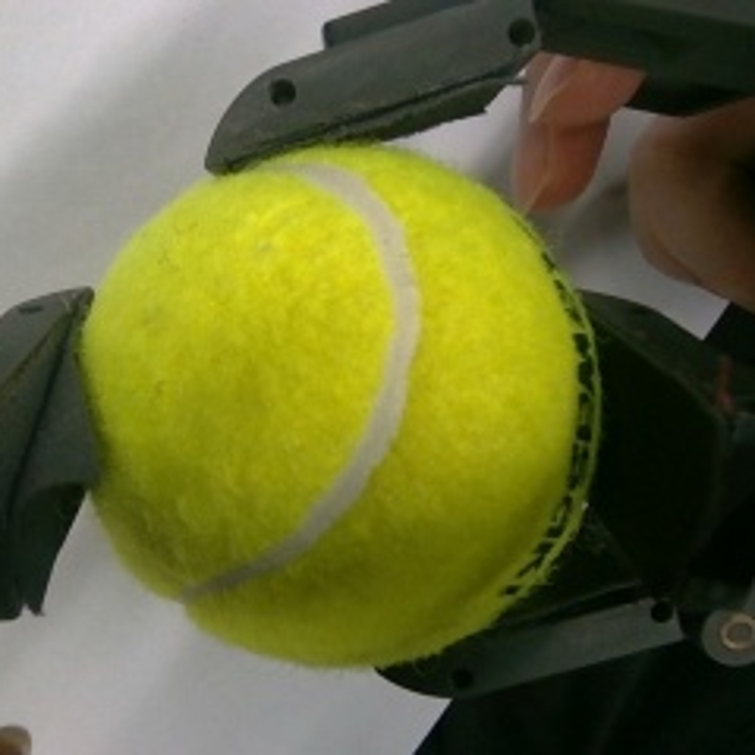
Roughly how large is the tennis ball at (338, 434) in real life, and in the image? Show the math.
Real size ≈ 6.4 cm
Edge pixels: (338, 149), (338, 665)
Apparent size = 665 − 149 = 516 px
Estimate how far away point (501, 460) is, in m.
0.074
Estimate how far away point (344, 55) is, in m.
0.086
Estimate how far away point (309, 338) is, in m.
0.074
